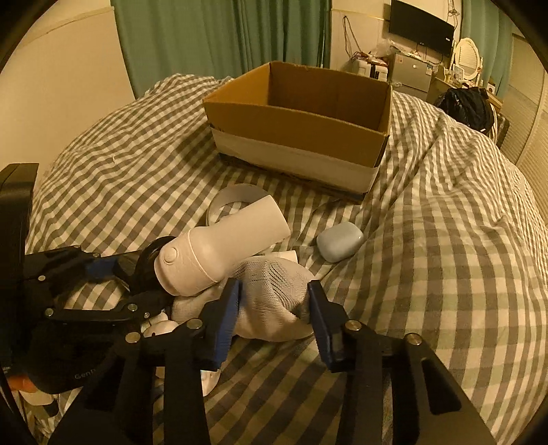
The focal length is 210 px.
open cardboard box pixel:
(298, 126)
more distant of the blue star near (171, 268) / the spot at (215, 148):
No blue star in view
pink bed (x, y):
No pink bed visible
